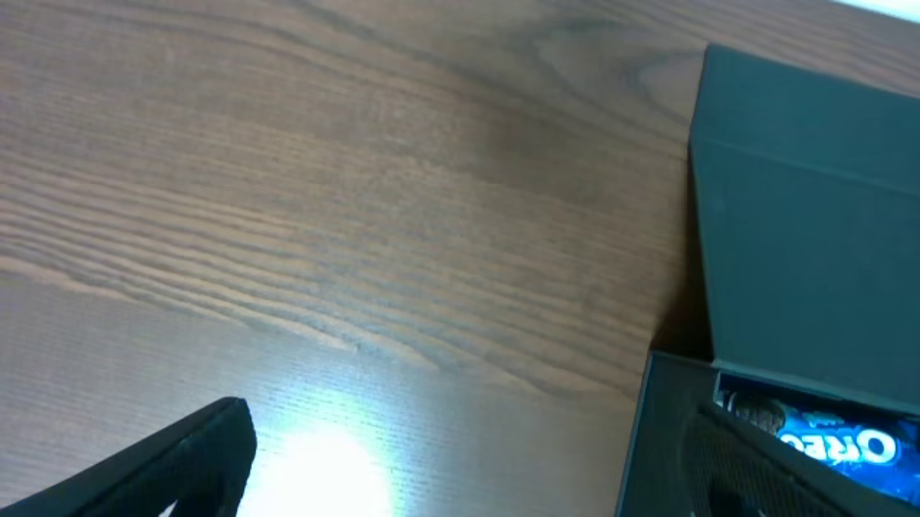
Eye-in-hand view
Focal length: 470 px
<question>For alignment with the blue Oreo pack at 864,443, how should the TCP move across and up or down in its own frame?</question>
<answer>Right by 26.7 cm; down by 17.3 cm.</answer>
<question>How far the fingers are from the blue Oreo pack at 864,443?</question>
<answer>35.2 cm.</answer>
